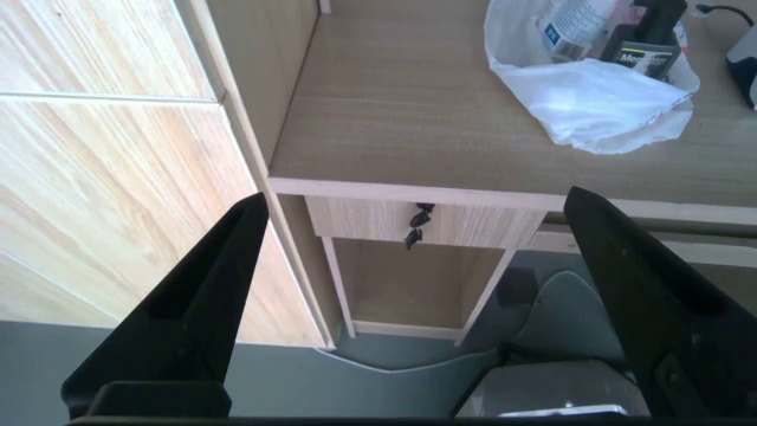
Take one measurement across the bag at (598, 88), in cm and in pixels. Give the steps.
True size ≈ 24.0 cm
Edge pixels: (485, 46), (688, 121)
Size in pixels = √((688 - 485)² + (121 - 46)²) = 216 px
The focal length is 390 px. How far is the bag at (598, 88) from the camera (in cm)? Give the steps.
Depth = focal length · true size / size in pixels = 390 · 24.0 / 216 = 43.3 cm
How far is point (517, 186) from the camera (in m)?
0.411
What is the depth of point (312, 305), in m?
0.727
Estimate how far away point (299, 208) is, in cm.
52.9
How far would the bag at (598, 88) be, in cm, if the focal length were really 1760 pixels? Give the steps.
Depth = focal length · true size / size in pixels = 1760 · 24.0 / 216 = 195.6 cm
